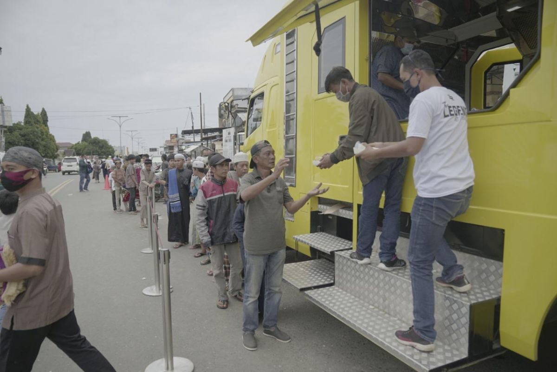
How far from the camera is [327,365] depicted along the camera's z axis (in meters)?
3.27

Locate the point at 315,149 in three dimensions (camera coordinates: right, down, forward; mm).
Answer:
(436, -425, 4406)

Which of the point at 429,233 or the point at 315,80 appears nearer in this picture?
the point at 429,233

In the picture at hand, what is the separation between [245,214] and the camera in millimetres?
3590

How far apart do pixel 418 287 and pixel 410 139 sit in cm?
97

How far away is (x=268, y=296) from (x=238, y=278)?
1133 mm

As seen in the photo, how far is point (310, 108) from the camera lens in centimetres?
450

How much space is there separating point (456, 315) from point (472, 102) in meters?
3.71

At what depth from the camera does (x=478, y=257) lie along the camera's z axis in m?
2.68

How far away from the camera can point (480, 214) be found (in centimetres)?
250

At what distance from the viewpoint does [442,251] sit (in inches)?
106

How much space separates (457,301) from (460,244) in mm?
550

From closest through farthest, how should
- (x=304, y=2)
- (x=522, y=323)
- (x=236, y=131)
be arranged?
(x=522, y=323)
(x=304, y=2)
(x=236, y=131)

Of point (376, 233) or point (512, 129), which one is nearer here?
point (512, 129)

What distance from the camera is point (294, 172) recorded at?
4898 mm

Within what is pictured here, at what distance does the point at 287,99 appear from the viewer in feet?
16.6

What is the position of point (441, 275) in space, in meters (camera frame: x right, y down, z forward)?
(1.25, 0.68, 2.90)

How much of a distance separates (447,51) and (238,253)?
377 centimetres

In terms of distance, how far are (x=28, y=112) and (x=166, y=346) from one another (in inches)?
3092

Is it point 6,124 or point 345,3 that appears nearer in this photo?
point 345,3

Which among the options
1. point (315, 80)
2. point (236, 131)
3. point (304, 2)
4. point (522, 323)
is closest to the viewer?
point (522, 323)

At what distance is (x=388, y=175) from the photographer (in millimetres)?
3191

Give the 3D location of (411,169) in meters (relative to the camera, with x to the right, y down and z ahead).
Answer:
(1.12, -0.13, 3.18)
